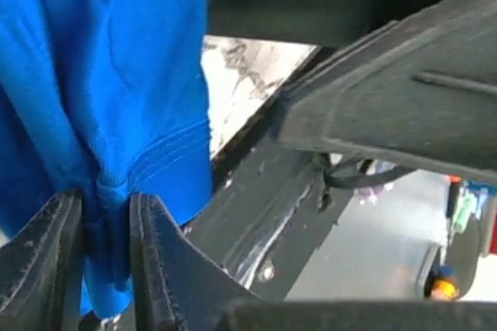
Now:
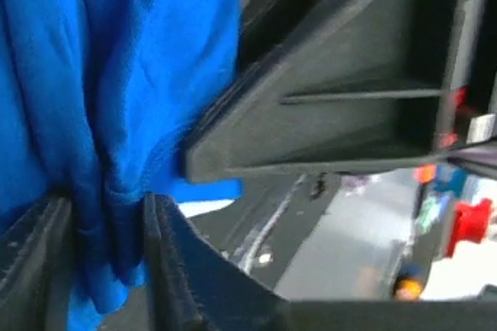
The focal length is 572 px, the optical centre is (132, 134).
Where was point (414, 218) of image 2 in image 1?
[449, 218]
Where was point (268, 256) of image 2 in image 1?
[270, 269]
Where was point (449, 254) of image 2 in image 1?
[495, 251]
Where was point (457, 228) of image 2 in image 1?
out of view
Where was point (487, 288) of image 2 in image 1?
out of view
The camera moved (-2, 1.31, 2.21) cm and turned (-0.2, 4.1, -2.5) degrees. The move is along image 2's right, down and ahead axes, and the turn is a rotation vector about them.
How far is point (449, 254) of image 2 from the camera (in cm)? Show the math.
In image 1: (495, 251)
Lens distortion: too large to triangulate
Depth by eye ≈ 135.6 cm
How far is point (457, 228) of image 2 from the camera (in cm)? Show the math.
In image 1: out of view, so can't triangulate
Depth by eye ≈ 128.3 cm
